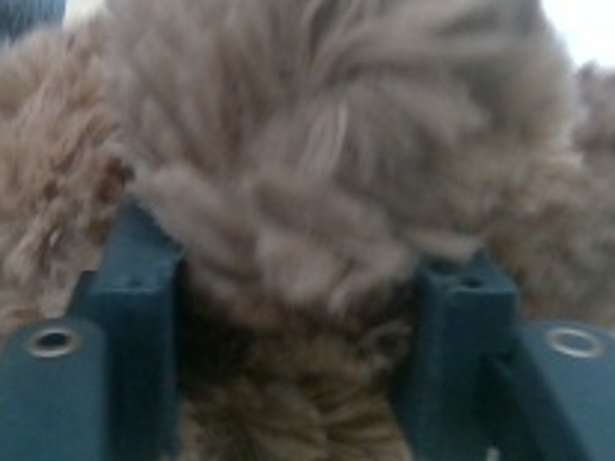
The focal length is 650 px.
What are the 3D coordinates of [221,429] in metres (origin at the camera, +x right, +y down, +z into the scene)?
(-0.012, 0.027, 0.089)

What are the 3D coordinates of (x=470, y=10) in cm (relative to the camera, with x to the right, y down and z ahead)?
(1.9, -2.6, 7.9)

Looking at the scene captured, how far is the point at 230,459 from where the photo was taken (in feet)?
0.29

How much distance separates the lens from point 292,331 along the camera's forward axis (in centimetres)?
8.4

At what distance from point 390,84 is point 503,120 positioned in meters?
0.02

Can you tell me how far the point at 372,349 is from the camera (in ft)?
0.28

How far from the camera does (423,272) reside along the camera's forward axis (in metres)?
0.08

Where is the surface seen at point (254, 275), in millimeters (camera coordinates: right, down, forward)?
(-7, 6, 81)

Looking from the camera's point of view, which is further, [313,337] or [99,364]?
[313,337]

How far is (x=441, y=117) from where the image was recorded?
80 mm

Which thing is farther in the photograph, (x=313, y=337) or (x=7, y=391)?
(x=313, y=337)

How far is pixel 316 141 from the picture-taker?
0.08 meters

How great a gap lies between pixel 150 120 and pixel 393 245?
0.04 metres

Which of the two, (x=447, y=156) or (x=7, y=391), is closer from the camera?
(x=7, y=391)

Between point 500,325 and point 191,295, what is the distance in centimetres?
3.7

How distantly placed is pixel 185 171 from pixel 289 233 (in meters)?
0.02

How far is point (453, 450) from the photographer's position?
0.267 ft

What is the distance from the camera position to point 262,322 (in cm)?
8.3

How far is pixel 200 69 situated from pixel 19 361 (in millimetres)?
41

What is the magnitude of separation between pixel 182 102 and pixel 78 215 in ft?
0.09

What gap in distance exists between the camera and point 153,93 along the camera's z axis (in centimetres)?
8.2
